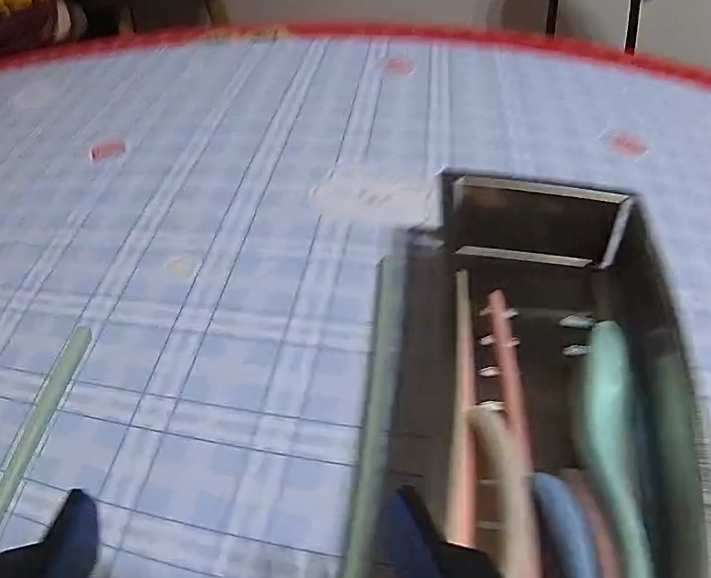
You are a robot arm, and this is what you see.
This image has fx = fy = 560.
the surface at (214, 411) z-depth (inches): 8.4
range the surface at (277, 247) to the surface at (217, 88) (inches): 7.8
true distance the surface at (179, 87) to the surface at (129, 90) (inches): 1.9
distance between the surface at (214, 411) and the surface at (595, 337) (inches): 5.9
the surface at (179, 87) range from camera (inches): 16.3
